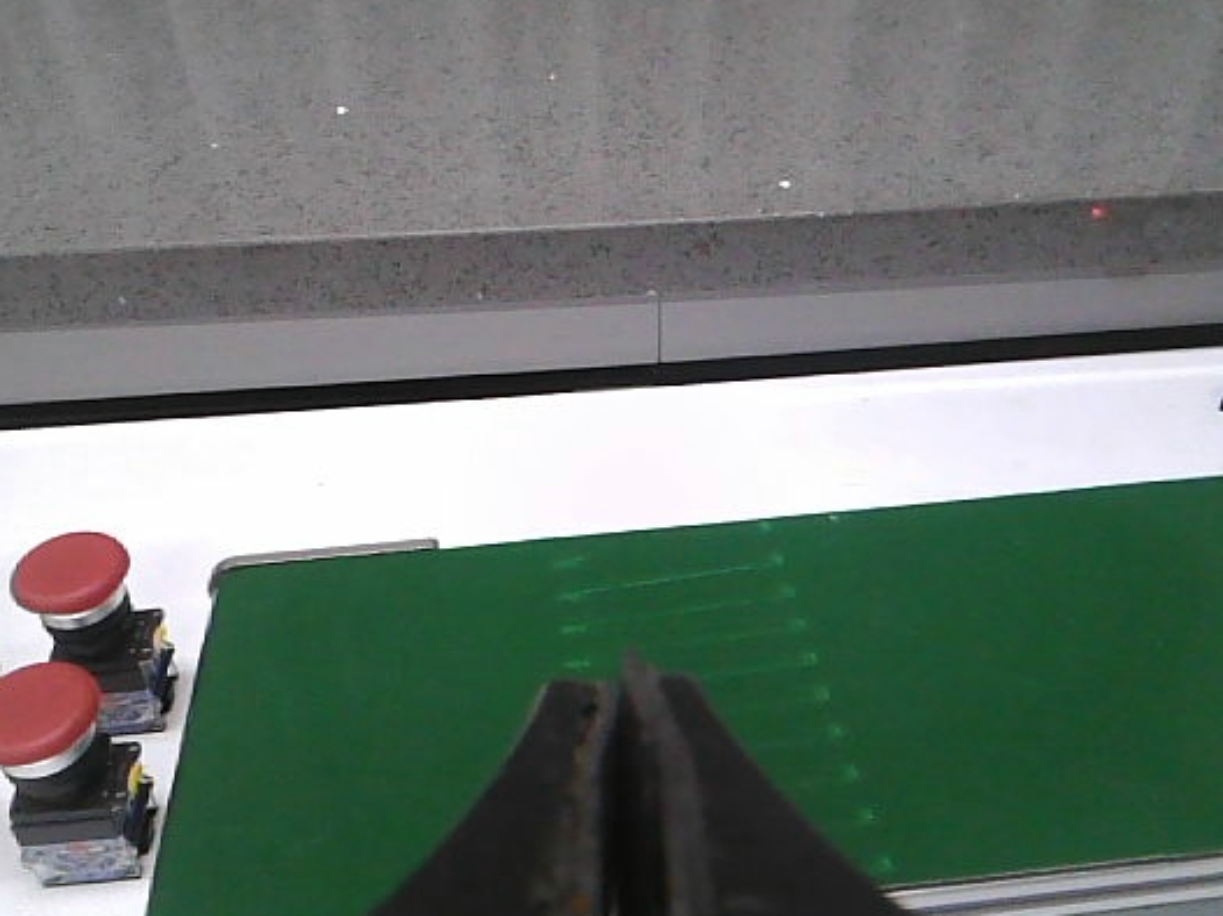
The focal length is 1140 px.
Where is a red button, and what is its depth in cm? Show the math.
Location: (68, 575)
Opposite edges: (12, 574), (124, 574)
Span in pixels = 124 − 12 = 112 px
Physical span ≈ 3.7 cm
Depth = focal length × physical span ÷ span in pixels = 1140 × 3.7 ÷ 112 = 37.7 cm
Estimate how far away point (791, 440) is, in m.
0.560
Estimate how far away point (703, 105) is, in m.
0.639
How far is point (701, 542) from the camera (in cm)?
40.4
